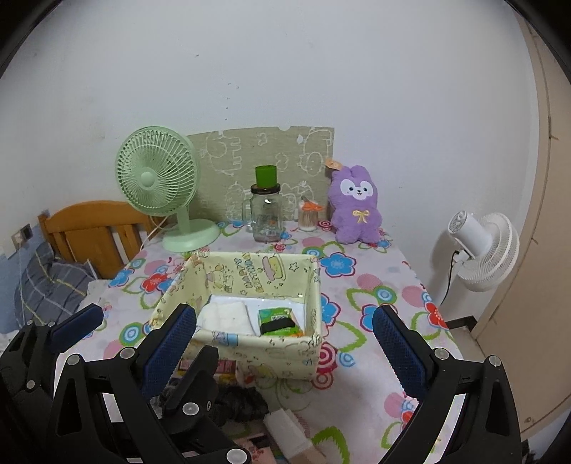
<question>Check whether the distance from the camera to the spot at (x=227, y=124) is below 0.7 m. True or false?</question>
<answer>True.</answer>
<question>Quick check: how far is the spot at (x=253, y=412) from the spot at (x=443, y=139)? Use a full sentence.</question>
<answer>In the real scene, the spot at (x=253, y=412) and the spot at (x=443, y=139) are separated by 0.827 m, point to point.</answer>
<question>depth of the spot at (x=181, y=157)
Use a full sentence.</question>
<answer>Measured from the camera, the spot at (x=181, y=157) is 0.390 m away.</answer>
<question>What's nearer the camera in this picture, the spot at (x=423, y=360) or the spot at (x=167, y=100)? Use a full sentence.</question>
<answer>Comparing the spot at (x=423, y=360) with the spot at (x=167, y=100), the nearer to the camera is the spot at (x=423, y=360).</answer>
<question>Where along the depth axis is the spot at (x=443, y=139), counting from the camera? Use a full sentence.</question>
<answer>The estimated depth of the spot at (x=443, y=139) from the camera is 0.514 m.</answer>
<question>Which is further into the scene, the spot at (x=175, y=191) or the spot at (x=253, y=412)? Use a full sentence.</question>
<answer>Out of the spot at (x=175, y=191) and the spot at (x=253, y=412), the one further from the camera is the spot at (x=175, y=191).</answer>
